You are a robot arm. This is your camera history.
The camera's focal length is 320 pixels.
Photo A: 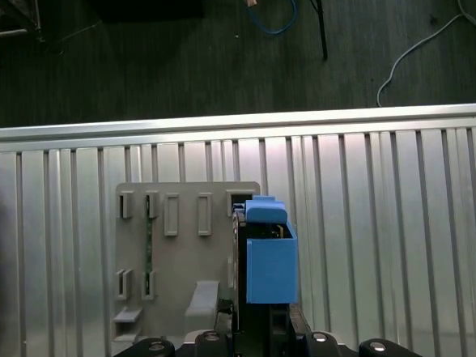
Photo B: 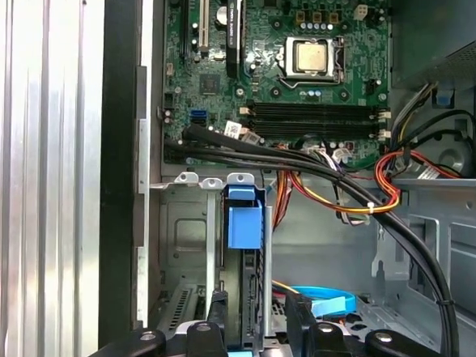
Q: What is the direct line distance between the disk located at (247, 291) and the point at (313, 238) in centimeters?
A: Around 17.4 cm.
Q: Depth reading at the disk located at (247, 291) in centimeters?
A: Around 20.8 cm.
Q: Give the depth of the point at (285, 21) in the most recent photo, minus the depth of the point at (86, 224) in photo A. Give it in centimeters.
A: -11.4 cm.
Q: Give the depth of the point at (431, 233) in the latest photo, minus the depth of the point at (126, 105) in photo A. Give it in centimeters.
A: -96.4 cm.
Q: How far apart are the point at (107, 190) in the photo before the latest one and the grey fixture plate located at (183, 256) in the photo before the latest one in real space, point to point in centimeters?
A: Around 14.6 cm.
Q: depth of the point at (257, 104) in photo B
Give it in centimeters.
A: Around 33.7 cm.
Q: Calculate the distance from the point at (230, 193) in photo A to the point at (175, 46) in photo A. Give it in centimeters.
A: Around 106.4 cm.
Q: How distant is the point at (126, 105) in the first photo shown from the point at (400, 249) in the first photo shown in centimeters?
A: Around 116.1 cm.
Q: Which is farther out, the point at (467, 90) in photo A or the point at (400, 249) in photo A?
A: The point at (467, 90) in photo A.
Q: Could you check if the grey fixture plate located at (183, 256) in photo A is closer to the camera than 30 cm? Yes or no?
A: No.
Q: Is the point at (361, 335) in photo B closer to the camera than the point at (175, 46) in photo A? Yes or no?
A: Yes.
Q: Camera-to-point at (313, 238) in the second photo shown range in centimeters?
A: Around 36.3 cm.
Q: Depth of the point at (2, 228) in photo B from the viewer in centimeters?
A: Around 35.2 cm.
